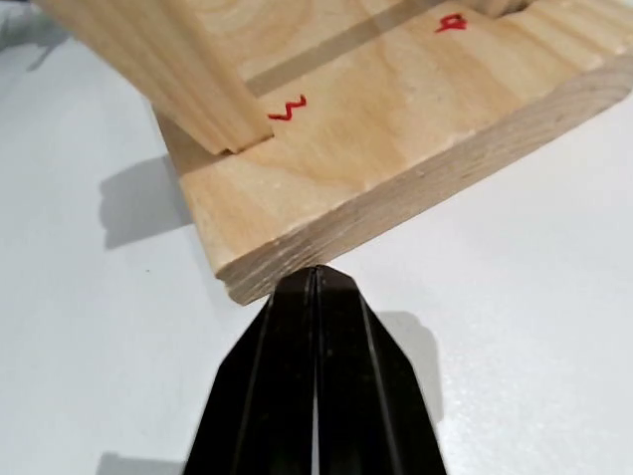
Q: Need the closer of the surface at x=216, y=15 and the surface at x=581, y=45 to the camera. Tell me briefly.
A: Looks like the surface at x=581, y=45.
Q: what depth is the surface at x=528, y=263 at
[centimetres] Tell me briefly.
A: Depth: 9.2 cm.
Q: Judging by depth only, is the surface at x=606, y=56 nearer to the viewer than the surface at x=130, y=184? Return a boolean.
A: True
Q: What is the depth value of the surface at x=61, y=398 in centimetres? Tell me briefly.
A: Roughly 9.3 cm.
